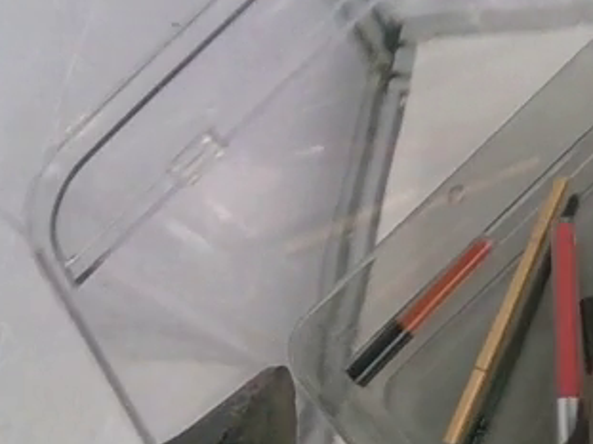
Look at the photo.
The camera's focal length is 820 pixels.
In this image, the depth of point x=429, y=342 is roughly 42.6 centimeters.
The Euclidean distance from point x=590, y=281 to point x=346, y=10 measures 36.6 centimeters.
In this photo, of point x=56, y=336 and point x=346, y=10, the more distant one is point x=346, y=10.
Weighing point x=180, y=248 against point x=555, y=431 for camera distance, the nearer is point x=555, y=431.
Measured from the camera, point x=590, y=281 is 39.0 centimeters away.
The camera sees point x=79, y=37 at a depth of 46.4 centimeters.
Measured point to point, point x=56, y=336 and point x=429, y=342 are 19.3 centimeters apart.
